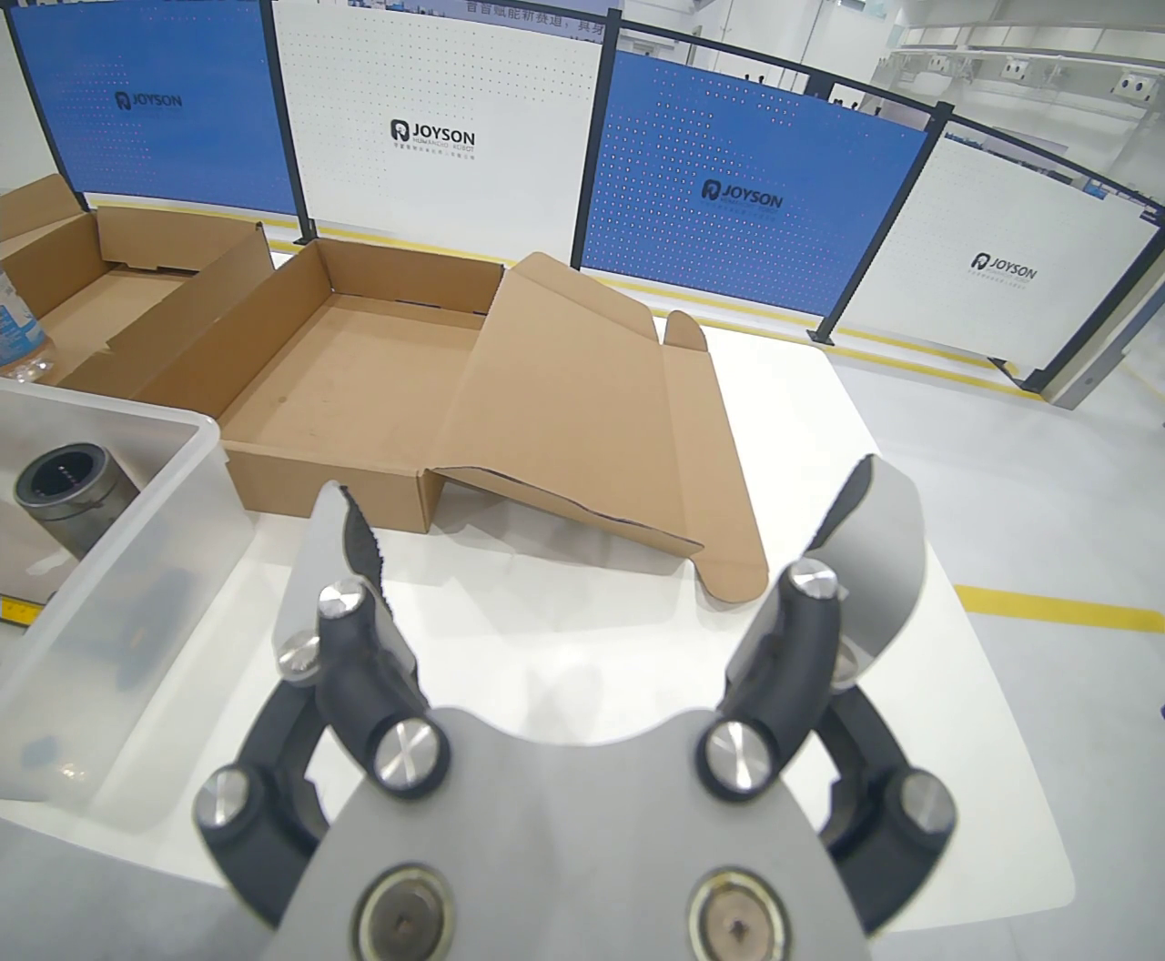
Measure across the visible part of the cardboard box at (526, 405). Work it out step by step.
Physical span ~ 47.7 cm
Endpoints: (197, 342), (734, 446)
Apparent span = sqrt((734 - 197)**2 + (446 - 342)**2) = 547 px
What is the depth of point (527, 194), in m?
2.12
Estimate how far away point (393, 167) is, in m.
2.08
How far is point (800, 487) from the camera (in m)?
0.41
